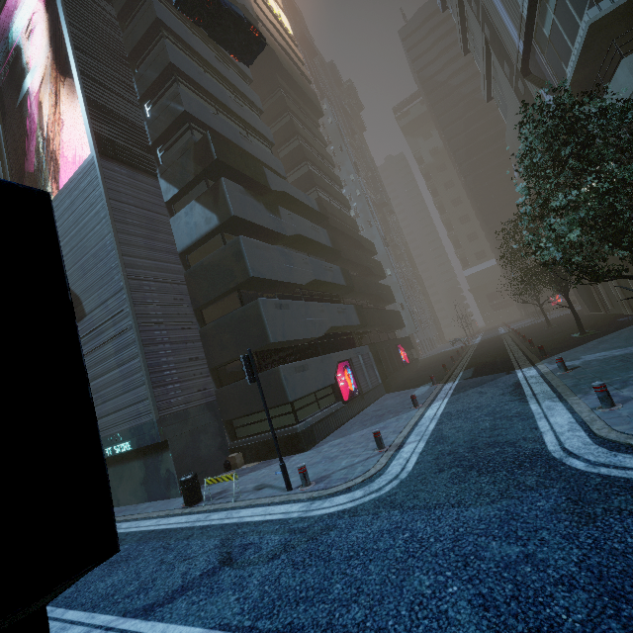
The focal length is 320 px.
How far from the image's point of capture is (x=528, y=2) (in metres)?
16.5

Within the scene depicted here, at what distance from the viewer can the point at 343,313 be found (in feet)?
67.4

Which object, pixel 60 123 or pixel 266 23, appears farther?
pixel 266 23

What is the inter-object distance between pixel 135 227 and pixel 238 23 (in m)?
11.1

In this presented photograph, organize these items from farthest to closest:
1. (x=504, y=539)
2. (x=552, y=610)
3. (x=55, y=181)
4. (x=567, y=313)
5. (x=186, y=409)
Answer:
(x=567, y=313), (x=55, y=181), (x=186, y=409), (x=504, y=539), (x=552, y=610)

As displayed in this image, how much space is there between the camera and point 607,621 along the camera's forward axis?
270 centimetres

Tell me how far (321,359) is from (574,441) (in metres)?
11.0

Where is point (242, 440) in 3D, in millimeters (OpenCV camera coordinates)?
(-3250, 5475, 13961)

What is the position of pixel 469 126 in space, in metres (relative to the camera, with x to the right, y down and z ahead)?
(31.47, -39.21, 65.19)

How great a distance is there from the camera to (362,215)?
54031 millimetres

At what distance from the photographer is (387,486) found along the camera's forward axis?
6875 mm

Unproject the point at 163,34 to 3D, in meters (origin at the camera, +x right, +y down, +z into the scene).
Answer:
(-8.27, -15.28, 17.12)

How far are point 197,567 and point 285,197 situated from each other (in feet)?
62.5

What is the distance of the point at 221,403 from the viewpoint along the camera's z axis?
14.6m

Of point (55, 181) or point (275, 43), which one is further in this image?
point (275, 43)

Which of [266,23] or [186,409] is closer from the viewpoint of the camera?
[186,409]

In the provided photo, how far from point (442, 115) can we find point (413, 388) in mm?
71595

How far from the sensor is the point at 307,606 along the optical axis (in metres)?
4.06

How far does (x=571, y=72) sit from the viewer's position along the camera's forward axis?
14.5 meters

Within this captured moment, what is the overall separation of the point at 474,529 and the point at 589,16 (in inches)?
741

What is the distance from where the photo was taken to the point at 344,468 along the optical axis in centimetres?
884

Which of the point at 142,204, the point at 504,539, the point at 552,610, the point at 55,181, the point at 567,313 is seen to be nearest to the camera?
the point at 552,610

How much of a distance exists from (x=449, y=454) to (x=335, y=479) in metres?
2.91
